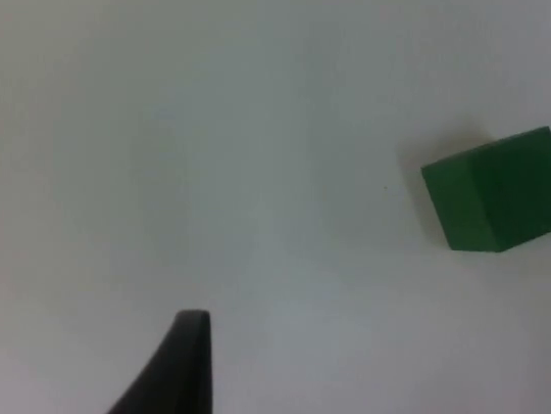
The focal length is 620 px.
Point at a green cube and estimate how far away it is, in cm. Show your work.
Pixel: (494, 191)
Edges: (483, 144), (517, 245)
Apparent size = sqrt((517 - 483)**2 + (245 - 144)**2) = 107 px
Actual size ~ 5.2 cm
Depth = focal length * actual size / apparent size = 620 * 5.2 / 107 = 30.1 cm
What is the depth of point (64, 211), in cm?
32.1
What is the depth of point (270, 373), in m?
0.328
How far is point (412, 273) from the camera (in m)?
0.346
